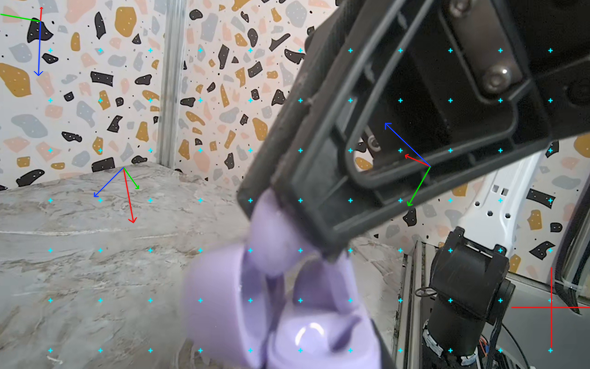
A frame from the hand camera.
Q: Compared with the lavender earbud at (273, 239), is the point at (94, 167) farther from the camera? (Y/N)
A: Y.
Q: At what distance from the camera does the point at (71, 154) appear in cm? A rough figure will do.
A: 72 centimetres.
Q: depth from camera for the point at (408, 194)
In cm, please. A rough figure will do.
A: 7 centimetres.
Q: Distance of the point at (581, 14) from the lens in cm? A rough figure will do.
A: 7 centimetres.
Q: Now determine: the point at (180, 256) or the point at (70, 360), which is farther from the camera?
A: The point at (180, 256).
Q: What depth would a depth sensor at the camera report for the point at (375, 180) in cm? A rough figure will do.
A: 6 centimetres.
